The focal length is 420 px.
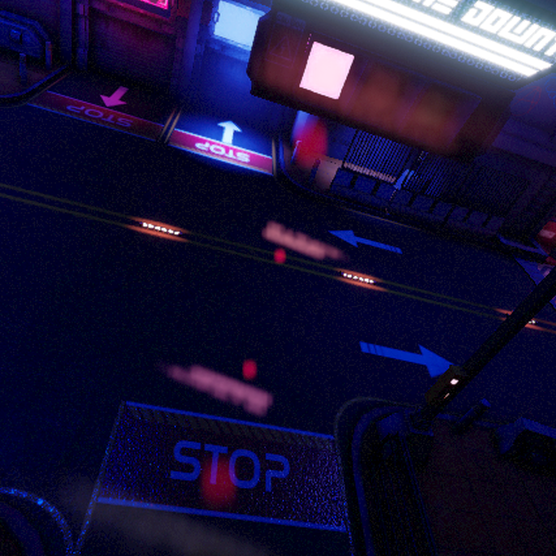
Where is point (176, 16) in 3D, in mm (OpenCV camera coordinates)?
(-4368, -11064, 18446)

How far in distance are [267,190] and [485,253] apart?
971 centimetres

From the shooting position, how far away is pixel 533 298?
610cm

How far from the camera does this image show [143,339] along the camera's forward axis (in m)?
8.77

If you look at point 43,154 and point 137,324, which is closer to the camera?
point 137,324

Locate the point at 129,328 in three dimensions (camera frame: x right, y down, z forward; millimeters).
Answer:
(-3224, 1131, 8872)

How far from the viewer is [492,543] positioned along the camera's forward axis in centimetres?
740

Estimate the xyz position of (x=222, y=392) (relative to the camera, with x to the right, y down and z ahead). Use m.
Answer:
(-1.15, 2.37, 8.34)

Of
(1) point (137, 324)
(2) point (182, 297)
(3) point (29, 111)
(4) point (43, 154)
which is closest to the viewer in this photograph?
(1) point (137, 324)

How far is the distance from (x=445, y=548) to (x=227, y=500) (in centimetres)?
392

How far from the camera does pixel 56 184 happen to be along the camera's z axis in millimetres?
12205

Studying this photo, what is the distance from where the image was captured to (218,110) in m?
21.7

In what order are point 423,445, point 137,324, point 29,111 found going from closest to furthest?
point 423,445 < point 137,324 < point 29,111

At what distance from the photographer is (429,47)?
407 centimetres

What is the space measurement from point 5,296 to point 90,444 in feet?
12.9

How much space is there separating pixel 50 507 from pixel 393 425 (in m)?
6.16

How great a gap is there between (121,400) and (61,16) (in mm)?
18474

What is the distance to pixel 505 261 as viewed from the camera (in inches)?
717

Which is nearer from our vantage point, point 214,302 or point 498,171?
point 214,302

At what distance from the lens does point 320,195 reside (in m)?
17.0

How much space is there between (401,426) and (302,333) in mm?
3392

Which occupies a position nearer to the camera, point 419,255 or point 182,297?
point 182,297

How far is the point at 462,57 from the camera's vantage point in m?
4.14
